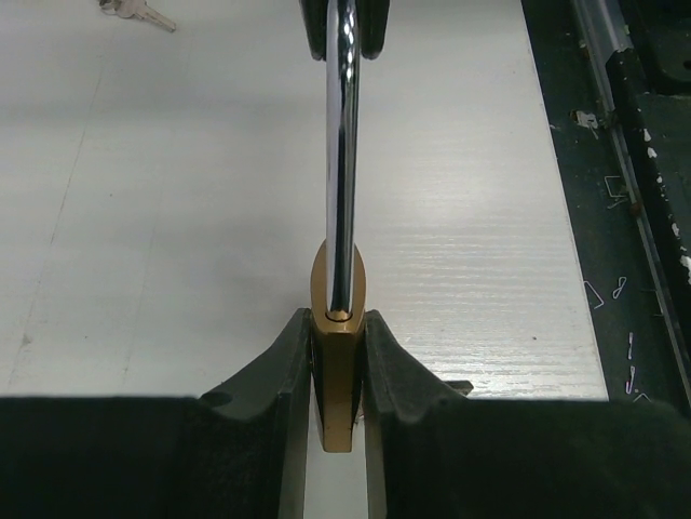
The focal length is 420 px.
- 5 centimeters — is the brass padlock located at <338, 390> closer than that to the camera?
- No.
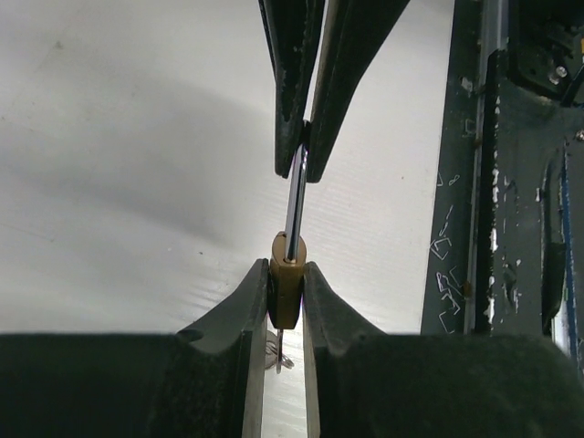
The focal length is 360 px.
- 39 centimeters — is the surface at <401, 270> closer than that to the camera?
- Yes.
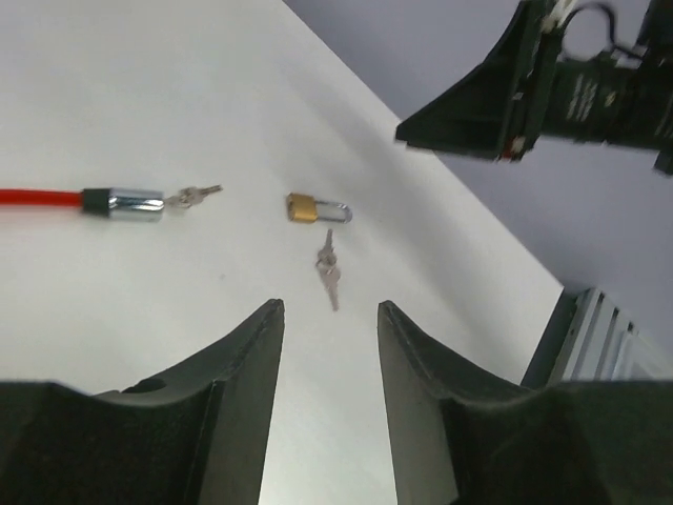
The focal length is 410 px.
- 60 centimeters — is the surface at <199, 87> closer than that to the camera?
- Yes.
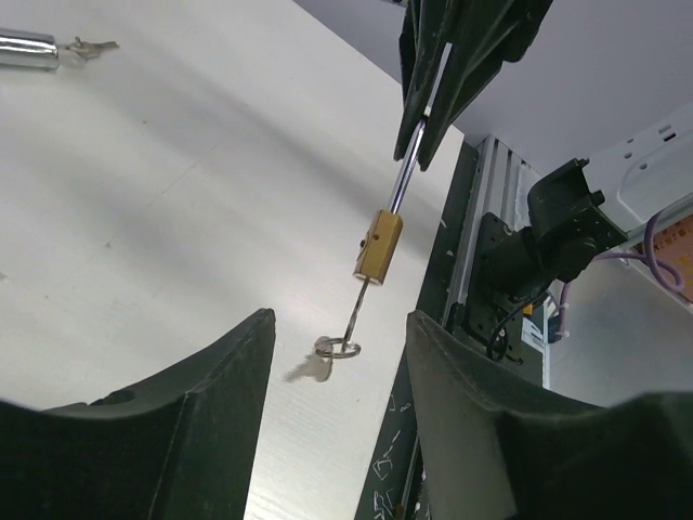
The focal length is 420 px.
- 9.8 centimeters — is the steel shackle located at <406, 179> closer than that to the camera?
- No.
